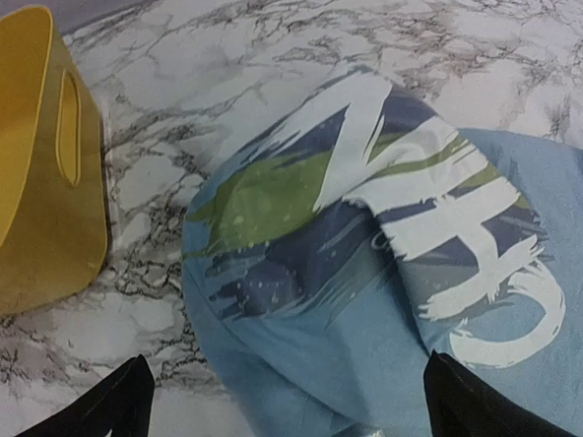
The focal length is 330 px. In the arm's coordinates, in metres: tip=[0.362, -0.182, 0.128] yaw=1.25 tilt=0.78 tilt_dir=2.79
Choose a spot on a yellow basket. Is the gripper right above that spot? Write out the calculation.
Yellow basket: at (35, 224)
Where the gripper would land: (285, 355)
Error right in the picture ≈ -0.120 m
Error up in the picture ≈ 0.056 m
Picture right, in the arm's axes = (cos(yaw), sin(yaw)) = (cos(1.25), sin(1.25)) = (0.315, 0.949)
Picture up, in the arm's axes = (-sin(yaw), cos(yaw)) = (-0.949, 0.315)
Move = error right × picture right + error up × picture up = -0.120 × (0.315, 0.949) + 0.056 × (-0.949, 0.315) = (-0.091, -0.096) m
Target = tip + move = (0.362, -0.182) + (-0.091, -0.096) = (0.271, -0.278) m
Length of the move = √((-0.091)² + (-0.096)²) = 0.132 m
Lined up (within 0.02 m)? 0.132 ≥ 0.02, so no
